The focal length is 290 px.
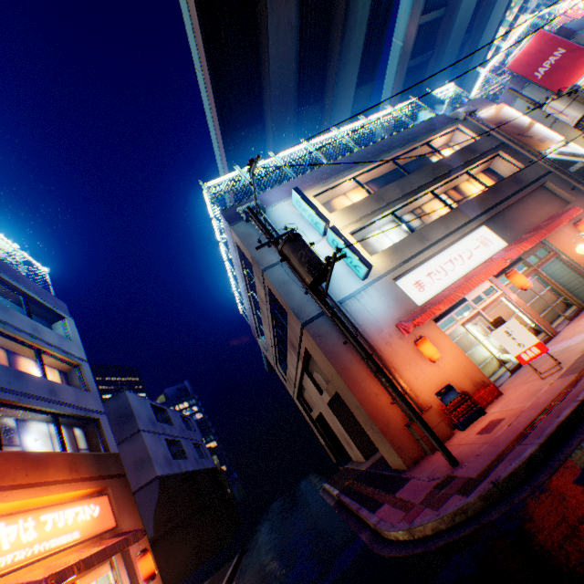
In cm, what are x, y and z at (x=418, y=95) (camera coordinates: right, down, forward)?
(1461, -2273, 3375)

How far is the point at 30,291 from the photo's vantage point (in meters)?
13.6

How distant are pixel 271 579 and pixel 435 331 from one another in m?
10.0

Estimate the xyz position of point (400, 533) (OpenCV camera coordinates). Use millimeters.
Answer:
(2229, 4976, 6020)

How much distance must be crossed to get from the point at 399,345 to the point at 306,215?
7.07m

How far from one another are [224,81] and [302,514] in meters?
29.1

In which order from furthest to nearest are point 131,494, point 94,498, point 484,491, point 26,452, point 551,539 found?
1. point 131,494
2. point 94,498
3. point 26,452
4. point 484,491
5. point 551,539

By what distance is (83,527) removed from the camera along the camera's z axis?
913cm

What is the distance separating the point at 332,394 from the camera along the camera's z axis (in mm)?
13797

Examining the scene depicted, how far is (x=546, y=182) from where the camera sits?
15602 mm

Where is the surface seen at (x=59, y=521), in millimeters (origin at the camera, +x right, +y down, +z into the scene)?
(-6710, 6631, 8438)

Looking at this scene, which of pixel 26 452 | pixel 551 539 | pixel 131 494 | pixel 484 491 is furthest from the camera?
pixel 131 494

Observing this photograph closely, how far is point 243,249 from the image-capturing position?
13.6 meters

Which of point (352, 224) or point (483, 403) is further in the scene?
point (352, 224)

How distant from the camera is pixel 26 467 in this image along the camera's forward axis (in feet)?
26.9

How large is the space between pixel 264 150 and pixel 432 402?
27.3m

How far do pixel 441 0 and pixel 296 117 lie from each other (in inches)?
666

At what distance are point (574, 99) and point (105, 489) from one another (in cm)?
2659

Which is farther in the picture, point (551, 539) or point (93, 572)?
point (93, 572)

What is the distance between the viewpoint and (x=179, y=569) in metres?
20.9

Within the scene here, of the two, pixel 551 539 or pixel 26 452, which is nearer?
pixel 551 539

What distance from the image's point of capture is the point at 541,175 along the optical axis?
15812 millimetres

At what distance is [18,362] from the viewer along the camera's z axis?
444 inches
